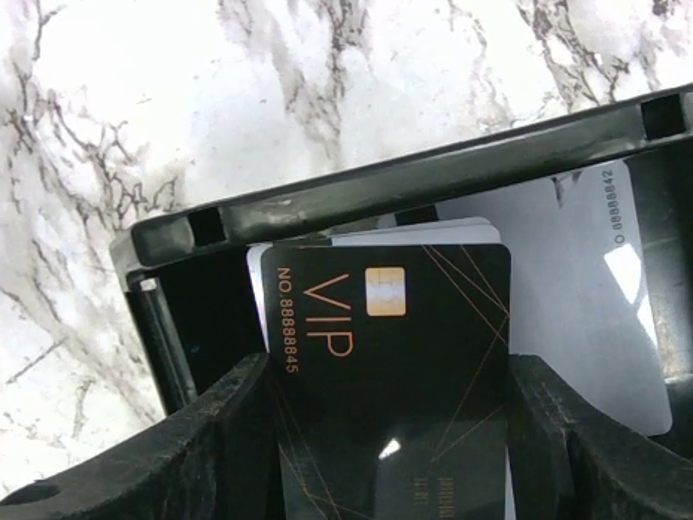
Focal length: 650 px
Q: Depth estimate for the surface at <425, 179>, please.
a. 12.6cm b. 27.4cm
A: a
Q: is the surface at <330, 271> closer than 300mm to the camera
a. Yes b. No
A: a
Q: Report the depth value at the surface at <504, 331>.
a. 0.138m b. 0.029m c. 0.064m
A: a
